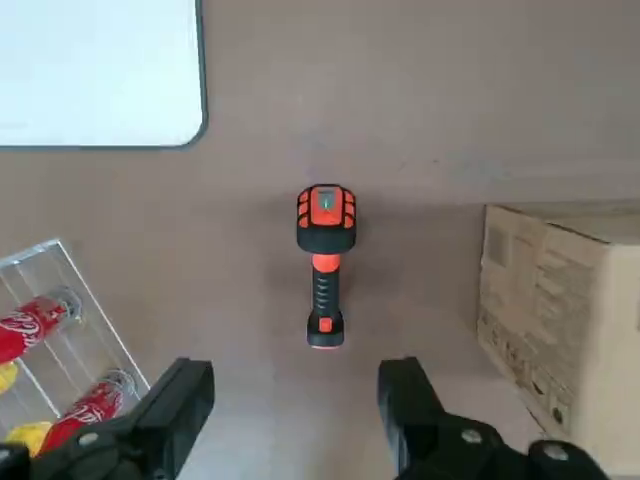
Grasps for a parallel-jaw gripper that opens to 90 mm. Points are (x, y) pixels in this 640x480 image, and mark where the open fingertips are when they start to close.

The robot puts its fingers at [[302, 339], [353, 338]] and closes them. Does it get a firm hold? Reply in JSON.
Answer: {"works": false, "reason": "off_balance"}

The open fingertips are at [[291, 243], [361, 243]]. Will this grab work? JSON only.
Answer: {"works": true}

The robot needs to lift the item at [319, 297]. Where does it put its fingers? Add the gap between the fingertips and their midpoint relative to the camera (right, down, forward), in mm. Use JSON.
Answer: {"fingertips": [[305, 269], [347, 270]], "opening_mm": 52, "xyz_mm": [4, 32, 472]}

